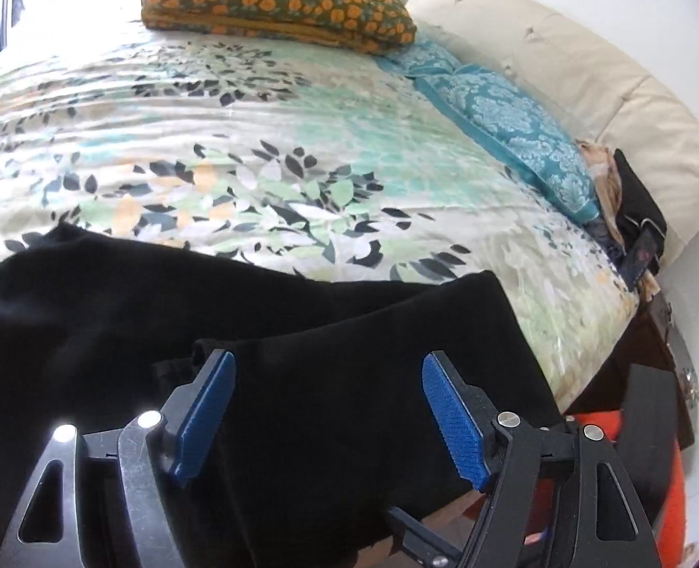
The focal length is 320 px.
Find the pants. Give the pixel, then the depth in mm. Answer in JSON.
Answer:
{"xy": [73, 322], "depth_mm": 141}

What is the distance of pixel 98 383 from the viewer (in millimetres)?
135

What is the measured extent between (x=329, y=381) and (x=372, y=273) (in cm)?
12.4

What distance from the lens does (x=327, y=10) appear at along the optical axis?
2.395 feet

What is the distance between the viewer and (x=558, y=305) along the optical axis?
37.8cm

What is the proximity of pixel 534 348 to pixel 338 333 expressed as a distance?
240 mm

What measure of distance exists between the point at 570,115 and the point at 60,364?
1.23 metres

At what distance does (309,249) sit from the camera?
281 mm

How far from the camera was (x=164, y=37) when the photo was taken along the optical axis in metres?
0.57

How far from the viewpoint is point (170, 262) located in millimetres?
185

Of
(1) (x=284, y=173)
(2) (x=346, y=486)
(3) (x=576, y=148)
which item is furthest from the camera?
(3) (x=576, y=148)

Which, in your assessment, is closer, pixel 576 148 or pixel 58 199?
pixel 58 199

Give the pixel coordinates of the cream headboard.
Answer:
(589,65)

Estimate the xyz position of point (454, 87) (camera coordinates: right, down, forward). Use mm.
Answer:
(338, -604, 816)

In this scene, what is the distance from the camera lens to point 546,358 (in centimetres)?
30.8

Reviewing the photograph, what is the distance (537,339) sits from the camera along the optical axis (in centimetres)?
32.1

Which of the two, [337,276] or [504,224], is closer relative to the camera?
[337,276]

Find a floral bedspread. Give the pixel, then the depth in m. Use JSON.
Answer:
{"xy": [238, 137], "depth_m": 0.367}

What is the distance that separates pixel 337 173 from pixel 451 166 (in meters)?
0.26

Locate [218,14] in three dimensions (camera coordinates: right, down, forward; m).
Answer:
(-0.376, -0.807, 0.636)

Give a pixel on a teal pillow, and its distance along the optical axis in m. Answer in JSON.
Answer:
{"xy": [512, 127], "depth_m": 0.683}
